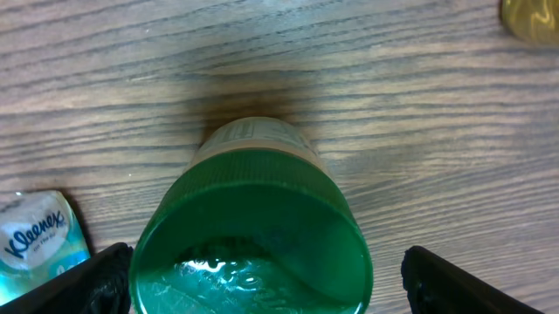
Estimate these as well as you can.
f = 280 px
Prompt: In terms of the image's left and right, which way does the teal packet at column 44, row 244 go to reach the bottle at column 530, row 16?
Response: Right.

Prompt: Relative to the photo, should the teal packet at column 44, row 244 be pushed down or up so it arrives at the bottle at column 530, row 16?
Response: Up.

